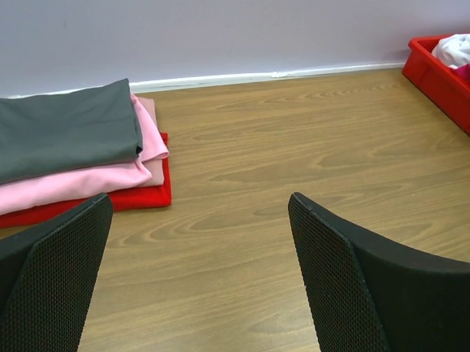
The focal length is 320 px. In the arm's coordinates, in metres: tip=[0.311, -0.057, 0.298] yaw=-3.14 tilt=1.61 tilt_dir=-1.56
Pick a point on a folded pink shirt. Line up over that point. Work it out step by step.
Folded pink shirt: at (55, 189)
Where the gripper would land: (190, 343)
Error right in the image ≈ -0.178 m
Error up in the image ≈ 0.153 m
Image right, in the arm's axes = (cos(yaw), sin(yaw)) = (cos(-3.14), sin(-3.14)) = (-1.000, -0.002)
Image up, in the arm's axes = (-sin(yaw), cos(yaw)) = (0.002, -1.000)
Move = error right · image right + error up · image up = -0.178 · (-1.000, -0.002) + 0.153 · (0.002, -1.000) = (0.178, -0.153) m
Target = tip + move = (0.311, -0.057) + (0.178, -0.153) = (0.489, -0.210) m
Length of the move = √(0.178² + (-0.153)²) = 0.235 m
Lined up to begin with (within 0.02 m)? 0.235 ≥ 0.02, so no
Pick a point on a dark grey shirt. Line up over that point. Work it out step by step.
Dark grey shirt: at (47, 128)
Where the gripper would land: (190, 343)
Error right in the image ≈ -0.212 m
Error up in the image ≈ 0.241 m
Image right, in the arm's axes = (cos(yaw), sin(yaw)) = (cos(-3.14), sin(-3.14)) = (-1.000, -0.002)
Image up, in the arm's axes = (-sin(yaw), cos(yaw)) = (0.002, -1.000)
Move = error right · image right + error up · image up = -0.212 · (-1.000, -0.002) + 0.241 · (0.002, -1.000) = (0.212, -0.241) m
Target = tip + move = (0.311, -0.057) + (0.212, -0.241) = (0.523, -0.298) m
Length of the move = √(0.212² + (-0.241)²) = 0.321 m
Lined up to begin with (within 0.02 m)? 0.321 ≥ 0.02, so no
